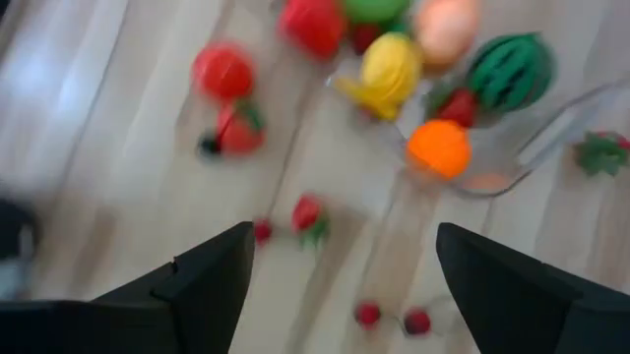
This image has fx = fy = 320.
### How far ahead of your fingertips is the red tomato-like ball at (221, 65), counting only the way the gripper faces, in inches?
Close to 7.7in.

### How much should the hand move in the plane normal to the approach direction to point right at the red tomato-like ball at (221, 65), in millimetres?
It's 94mm left and 55mm up in the gripper's frame.

